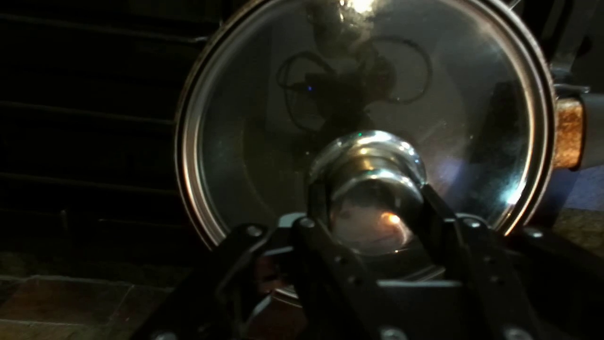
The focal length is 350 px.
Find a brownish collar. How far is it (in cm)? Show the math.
Position in the image: (568, 135)
Opposite edges: (568, 168), (571, 98)
Apparent span = sqrt((571 - 568)^2 + (168 - 98)^2) = 70 px
Physical span: about 3.7 cm
Depth = focal length * physical span / apparent span = 350 * 3.7 / 70 = 18.5 cm
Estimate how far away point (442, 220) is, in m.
0.133
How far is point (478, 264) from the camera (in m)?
0.095
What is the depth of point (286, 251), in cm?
11.7
